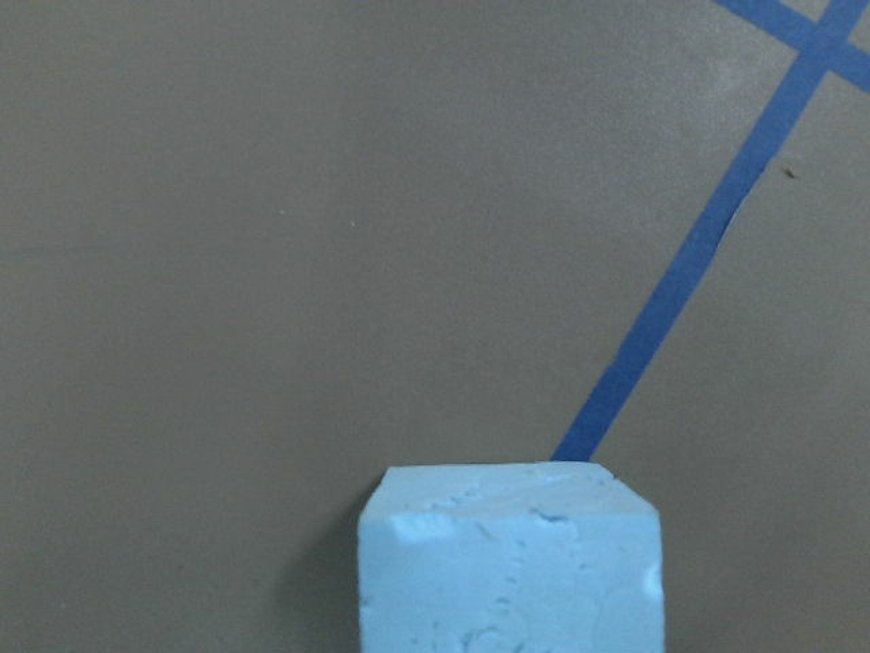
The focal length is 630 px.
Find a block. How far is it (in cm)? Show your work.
Position in the image: (536, 557)
Opposite edges: (359, 557), (661, 557)
Span in pixels = 661 - 359 = 302 px
Physical span ≈ 6.0 cm
Depth = focal length * physical span / span in pixels = 630 * 6.0 / 302 = 12.5 cm
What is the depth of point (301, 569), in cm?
18.7
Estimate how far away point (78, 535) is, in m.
0.19
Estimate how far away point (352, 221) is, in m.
0.19
